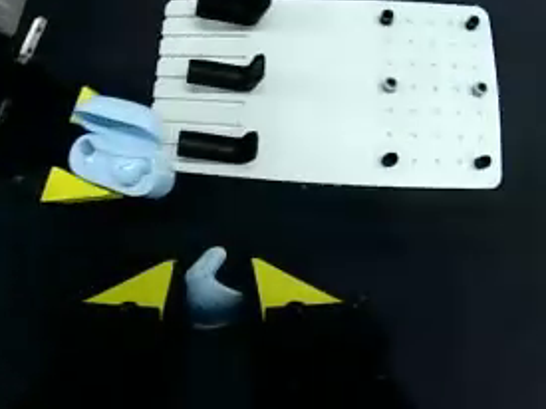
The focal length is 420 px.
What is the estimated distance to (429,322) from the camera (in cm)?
32.1

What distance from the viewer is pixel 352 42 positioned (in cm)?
32.8

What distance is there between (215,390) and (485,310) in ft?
0.76

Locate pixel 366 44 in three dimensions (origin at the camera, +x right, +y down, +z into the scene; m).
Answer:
(0.080, -0.130, 0.327)

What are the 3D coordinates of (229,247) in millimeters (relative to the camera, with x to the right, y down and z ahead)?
(-34, 35, 337)

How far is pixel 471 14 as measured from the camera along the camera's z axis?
318 mm

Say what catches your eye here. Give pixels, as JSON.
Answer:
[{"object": "small pale earbud", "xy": [213, 282]}]

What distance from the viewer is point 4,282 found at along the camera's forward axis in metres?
0.36

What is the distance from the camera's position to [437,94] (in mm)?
321

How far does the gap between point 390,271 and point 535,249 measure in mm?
134

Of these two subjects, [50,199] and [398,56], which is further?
[398,56]

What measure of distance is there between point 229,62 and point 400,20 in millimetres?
153

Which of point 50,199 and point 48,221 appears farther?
point 48,221

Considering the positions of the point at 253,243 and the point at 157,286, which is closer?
the point at 157,286

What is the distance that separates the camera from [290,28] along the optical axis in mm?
333

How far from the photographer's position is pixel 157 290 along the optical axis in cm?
9.8

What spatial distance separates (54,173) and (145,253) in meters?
0.16

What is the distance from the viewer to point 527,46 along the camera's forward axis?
0.32 m
